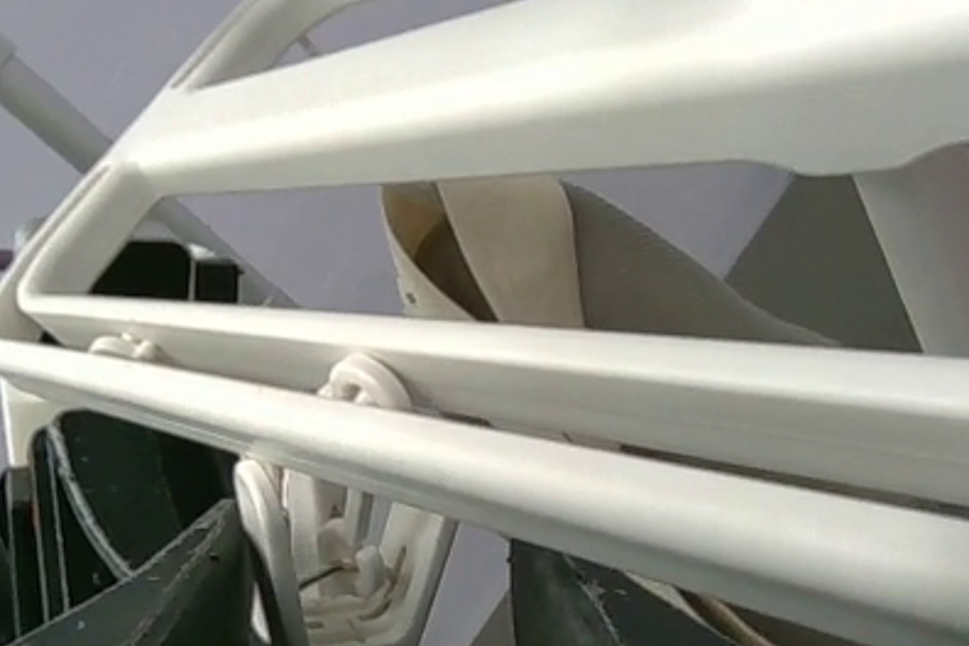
the small white dangling clip distance from fingertips:
2.1 centimetres
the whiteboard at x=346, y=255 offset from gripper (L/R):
can't see any whiteboard
